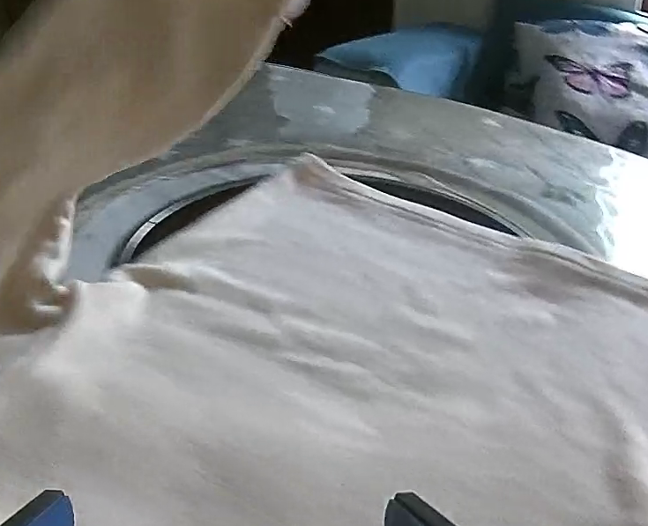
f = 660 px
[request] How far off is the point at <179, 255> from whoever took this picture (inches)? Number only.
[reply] 12.7
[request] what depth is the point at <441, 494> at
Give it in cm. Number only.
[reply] 20.0
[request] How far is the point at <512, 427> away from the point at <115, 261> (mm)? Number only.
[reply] 212
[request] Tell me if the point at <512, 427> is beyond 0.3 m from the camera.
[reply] No.
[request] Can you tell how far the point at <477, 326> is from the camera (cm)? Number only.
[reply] 29.0
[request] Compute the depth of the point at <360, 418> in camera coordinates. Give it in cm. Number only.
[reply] 23.1
